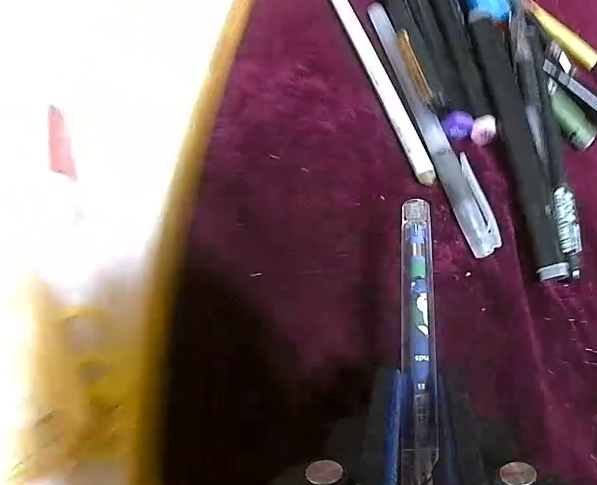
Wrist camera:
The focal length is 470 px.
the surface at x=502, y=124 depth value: 194 millimetres.
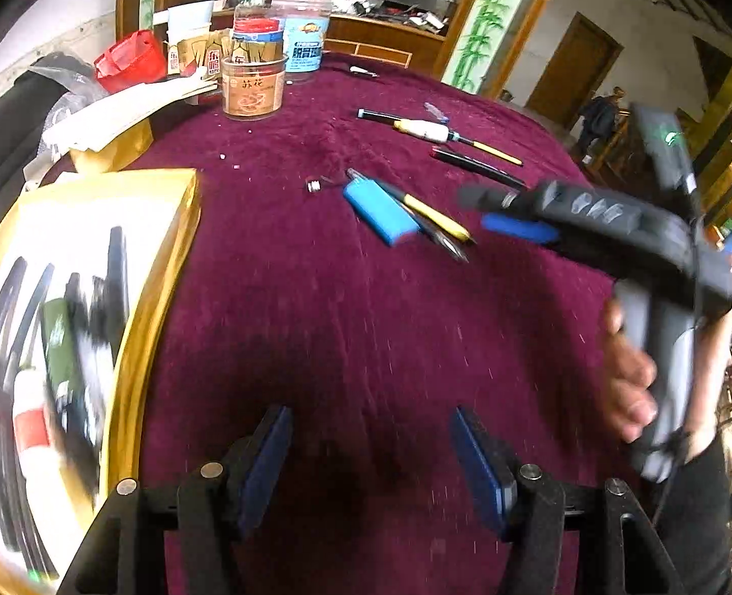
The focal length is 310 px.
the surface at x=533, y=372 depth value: 222 millimetres.
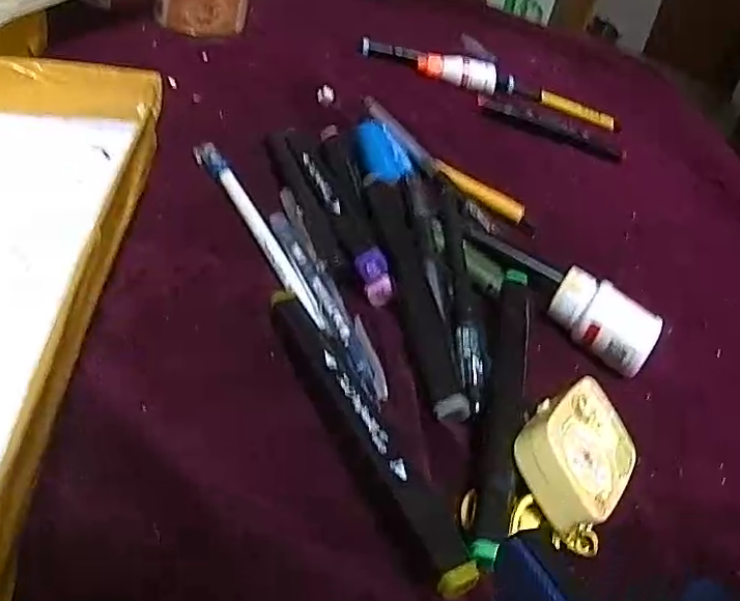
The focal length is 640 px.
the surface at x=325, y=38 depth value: 566 millimetres.
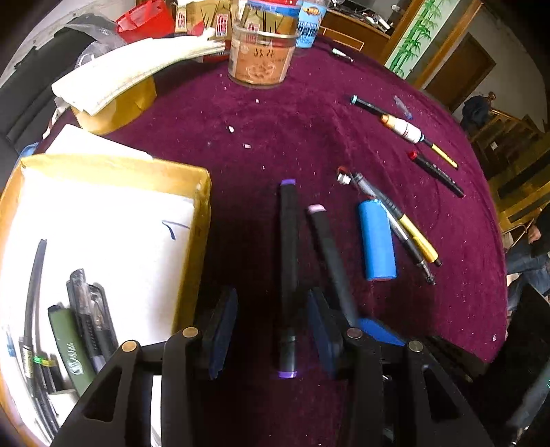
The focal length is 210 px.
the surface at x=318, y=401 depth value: 123 millimetres.
